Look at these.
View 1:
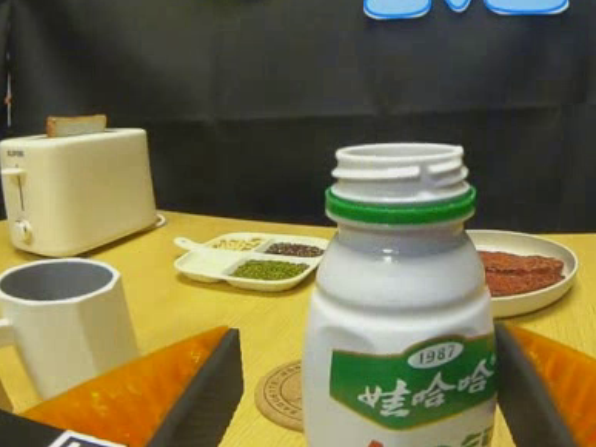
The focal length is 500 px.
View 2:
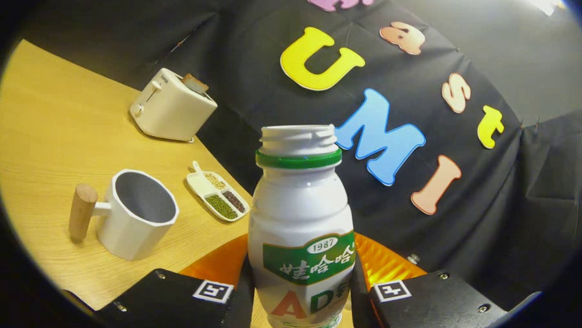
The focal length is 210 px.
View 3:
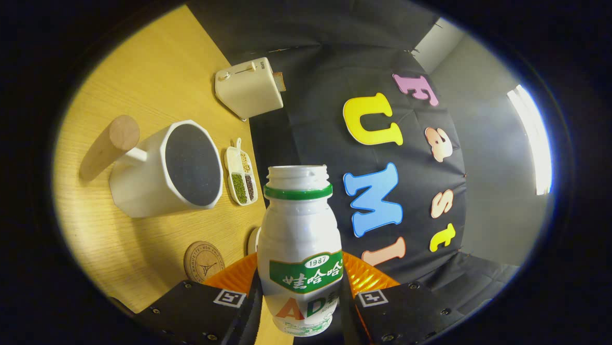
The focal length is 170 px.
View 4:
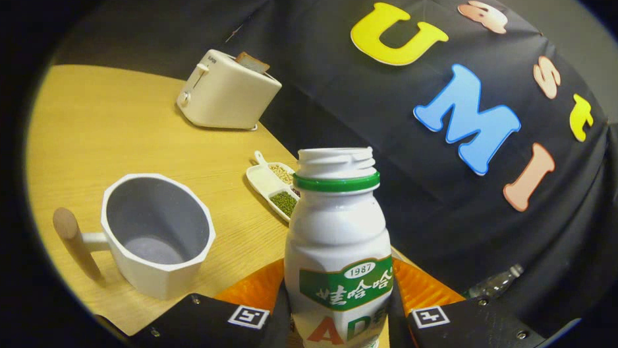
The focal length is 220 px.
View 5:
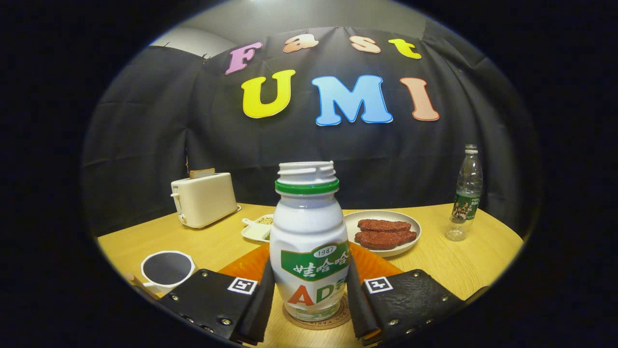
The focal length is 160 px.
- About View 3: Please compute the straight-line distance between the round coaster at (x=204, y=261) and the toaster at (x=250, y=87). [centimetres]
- about 52.8 centimetres
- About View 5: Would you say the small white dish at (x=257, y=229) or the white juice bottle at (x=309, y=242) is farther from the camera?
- the small white dish
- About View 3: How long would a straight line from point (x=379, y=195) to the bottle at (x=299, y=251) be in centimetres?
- about 78.6 centimetres
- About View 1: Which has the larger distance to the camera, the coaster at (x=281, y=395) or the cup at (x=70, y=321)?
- the coaster
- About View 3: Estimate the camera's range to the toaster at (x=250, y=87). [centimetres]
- about 45.3 centimetres
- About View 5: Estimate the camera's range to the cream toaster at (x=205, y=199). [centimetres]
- about 44.3 centimetres
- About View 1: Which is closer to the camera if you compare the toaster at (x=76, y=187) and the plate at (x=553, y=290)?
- the plate
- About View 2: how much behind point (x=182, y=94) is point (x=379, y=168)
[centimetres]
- about 24.6 centimetres
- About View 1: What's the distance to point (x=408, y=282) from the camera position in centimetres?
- about 11.7 centimetres
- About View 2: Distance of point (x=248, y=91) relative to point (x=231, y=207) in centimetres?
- about 60.4 centimetres
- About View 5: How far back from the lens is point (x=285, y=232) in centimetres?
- about 8.9 centimetres
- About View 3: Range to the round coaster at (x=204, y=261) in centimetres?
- about 16.3 centimetres
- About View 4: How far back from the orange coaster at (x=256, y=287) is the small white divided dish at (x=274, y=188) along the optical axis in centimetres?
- about 30.6 centimetres
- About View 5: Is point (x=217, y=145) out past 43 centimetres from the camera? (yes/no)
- yes
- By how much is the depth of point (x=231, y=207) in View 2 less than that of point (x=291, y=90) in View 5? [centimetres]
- 18.4 centimetres
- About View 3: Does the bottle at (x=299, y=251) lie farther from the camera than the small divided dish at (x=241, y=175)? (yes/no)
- no
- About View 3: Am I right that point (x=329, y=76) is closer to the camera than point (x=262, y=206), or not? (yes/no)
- no
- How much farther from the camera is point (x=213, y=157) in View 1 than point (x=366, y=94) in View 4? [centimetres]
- 28.1 centimetres
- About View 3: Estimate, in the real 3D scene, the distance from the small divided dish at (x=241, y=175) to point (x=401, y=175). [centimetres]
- about 75.4 centimetres
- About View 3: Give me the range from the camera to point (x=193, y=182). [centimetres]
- about 11.2 centimetres
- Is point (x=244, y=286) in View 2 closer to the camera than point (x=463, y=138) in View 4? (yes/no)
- yes
